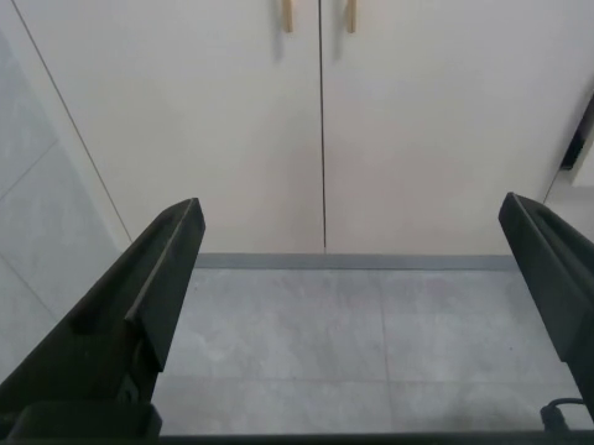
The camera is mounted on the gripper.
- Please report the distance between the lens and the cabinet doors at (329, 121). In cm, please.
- approximately 63.7 centimeters
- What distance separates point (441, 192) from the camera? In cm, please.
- approximately 72.4 centimeters
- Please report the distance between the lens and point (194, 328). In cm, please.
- approximately 87.4 centimeters
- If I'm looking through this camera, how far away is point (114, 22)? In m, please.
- approximately 0.552 meters
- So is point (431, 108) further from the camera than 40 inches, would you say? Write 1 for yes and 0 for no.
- 0
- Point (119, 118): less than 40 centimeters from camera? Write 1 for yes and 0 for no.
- 0
